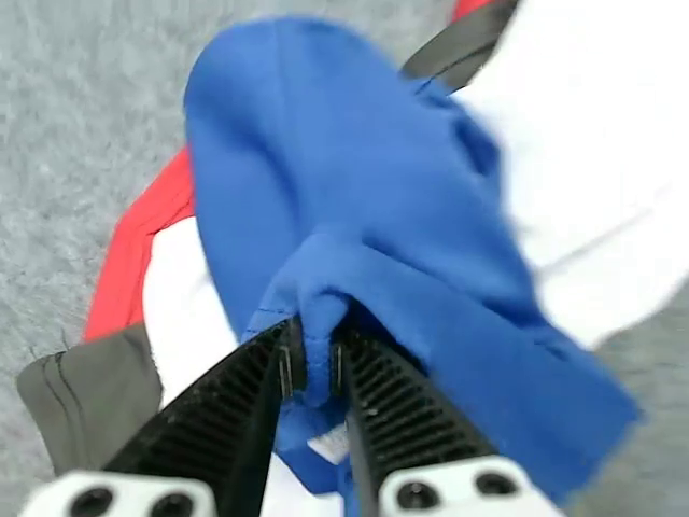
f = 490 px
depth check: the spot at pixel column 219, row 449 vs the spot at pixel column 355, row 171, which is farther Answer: the spot at pixel column 355, row 171
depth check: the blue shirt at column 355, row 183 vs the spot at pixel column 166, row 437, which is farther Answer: the blue shirt at column 355, row 183
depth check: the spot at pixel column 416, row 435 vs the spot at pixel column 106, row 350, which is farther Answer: the spot at pixel column 106, row 350
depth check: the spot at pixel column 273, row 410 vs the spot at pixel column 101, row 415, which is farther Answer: the spot at pixel column 101, row 415
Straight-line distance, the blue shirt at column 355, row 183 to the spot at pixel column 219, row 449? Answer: ~3.5 inches
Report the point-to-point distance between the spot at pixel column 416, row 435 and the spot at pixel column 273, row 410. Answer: ~1.3 inches
